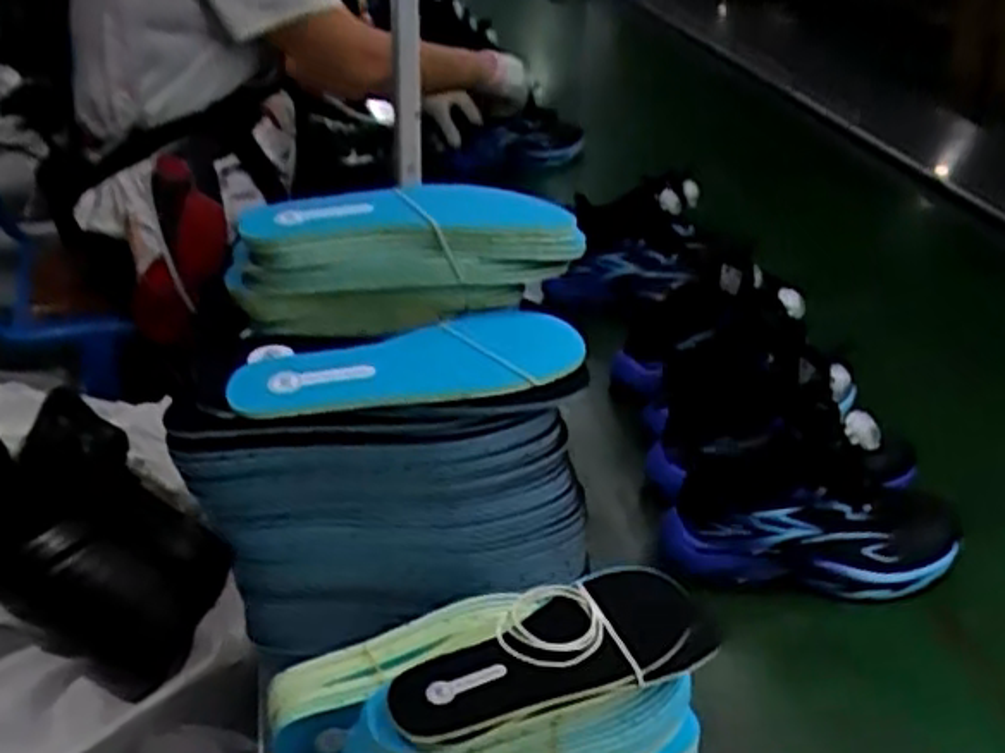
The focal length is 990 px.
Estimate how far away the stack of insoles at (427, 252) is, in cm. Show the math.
Edge pixels: (224, 283), (586, 240)
Actual span ≈ 22.5 cm
Apparent span = √((586 - 224)² + (283 - 240)²) = 365 px
Depth = focal length × actual span / apparent span = 990 × 22.5 / 365 = 61.0 cm
